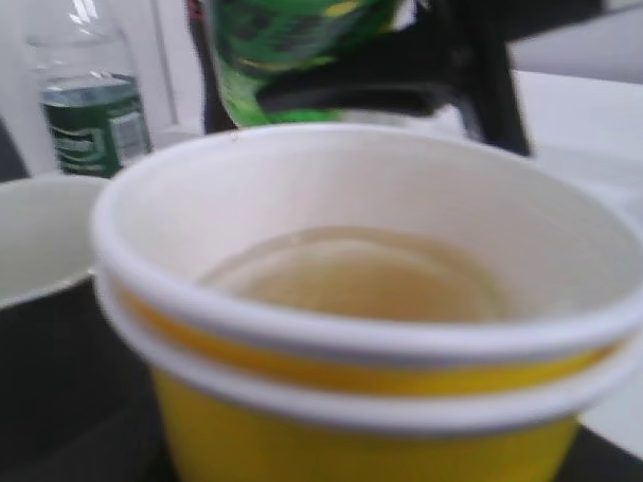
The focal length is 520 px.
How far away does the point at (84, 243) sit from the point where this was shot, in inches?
7.8 in
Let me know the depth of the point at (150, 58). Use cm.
48.5 cm
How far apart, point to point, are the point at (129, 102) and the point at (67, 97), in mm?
34 mm
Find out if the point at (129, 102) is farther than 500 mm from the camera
nope
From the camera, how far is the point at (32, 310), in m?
0.135 m
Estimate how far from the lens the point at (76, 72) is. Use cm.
30.5 cm
